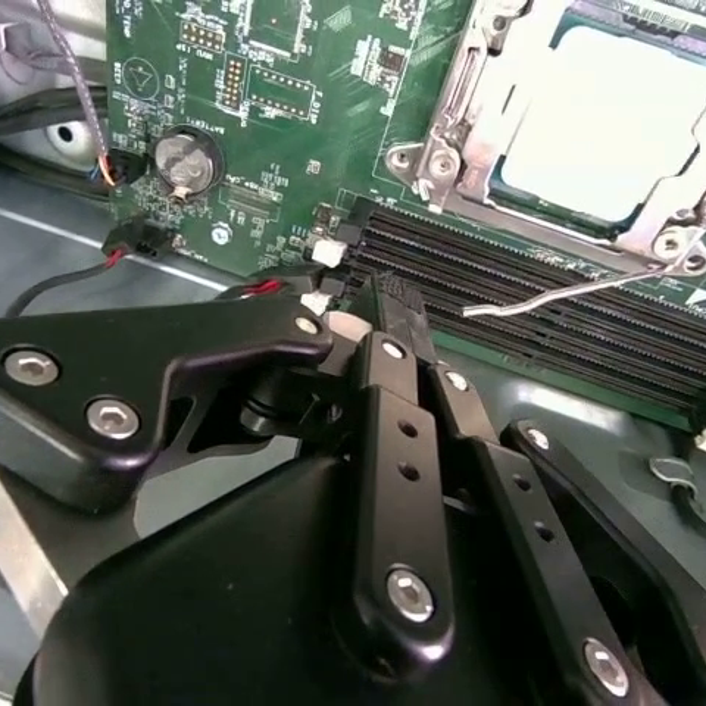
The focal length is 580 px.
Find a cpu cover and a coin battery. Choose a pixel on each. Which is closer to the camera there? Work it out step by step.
Cpu cover: at (468, 81), depth ≈ 15.3 cm
Coin battery: at (184, 161), depth ≈ 18.7 cm
Depths: 15.3 < 18.7
Closer: cpu cover
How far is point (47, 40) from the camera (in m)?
0.20
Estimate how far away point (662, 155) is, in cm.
15.2
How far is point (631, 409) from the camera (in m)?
0.22
